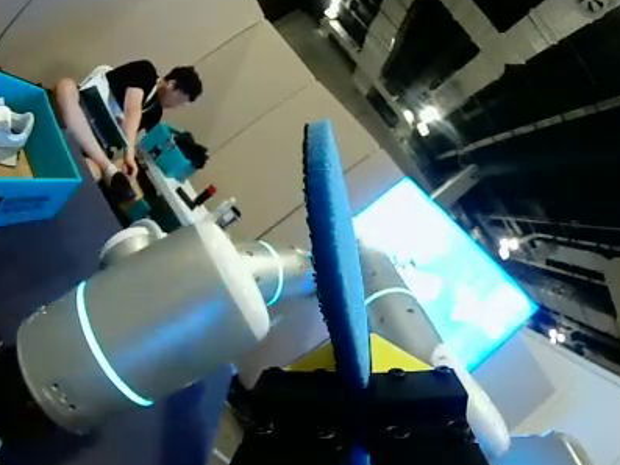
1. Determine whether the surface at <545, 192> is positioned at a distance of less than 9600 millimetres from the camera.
Yes
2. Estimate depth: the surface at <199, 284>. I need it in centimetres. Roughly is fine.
Approximately 19 centimetres
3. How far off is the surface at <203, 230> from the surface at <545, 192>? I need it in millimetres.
Approximately 5862 millimetres
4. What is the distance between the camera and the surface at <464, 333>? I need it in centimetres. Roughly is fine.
Approximately 133 centimetres
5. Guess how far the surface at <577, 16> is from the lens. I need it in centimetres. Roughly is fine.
Approximately 206 centimetres
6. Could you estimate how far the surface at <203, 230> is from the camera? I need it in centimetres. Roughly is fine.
Approximately 22 centimetres
